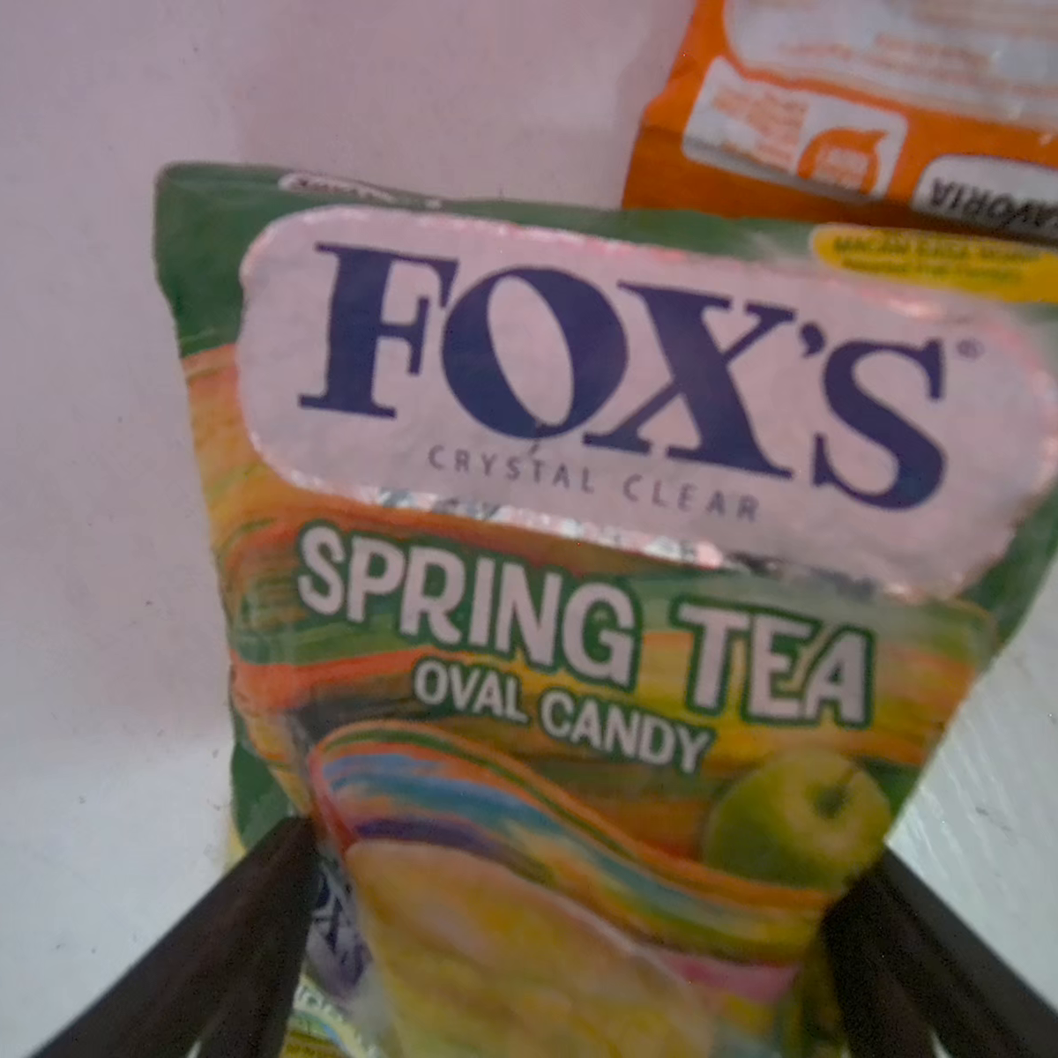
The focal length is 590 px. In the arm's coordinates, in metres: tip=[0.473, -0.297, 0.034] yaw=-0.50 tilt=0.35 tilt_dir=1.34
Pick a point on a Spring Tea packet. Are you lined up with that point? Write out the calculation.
Spring Tea packet: pixel (614, 619)
Going straight down, the gripper lands at: (561, 789)
Error right in the image ~ 0.010 m
Error up in the image ~ 0.045 m
Image right, in the arm's axes = (cos(yaw), sin(yaw)) = (cos(-0.50), sin(-0.50)) = (0.878, -0.479)
Image up, in the arm's axes = (-sin(yaw), cos(yaw)) = (0.479, 0.878)
Move = error right * image right + error up * image up = 0.010 * (0.878, -0.479) + 0.045 * (0.479, 0.878) = (0.030, 0.035) m
New position = tip + move = (0.473, -0.297) + (0.030, 0.035) = (0.503, -0.262) m
Distance to move = sqrt(0.030**2 + 0.035**2) = 0.046 m
Lined up (within 0.02 m)? 0.046 >= 0.02, so no
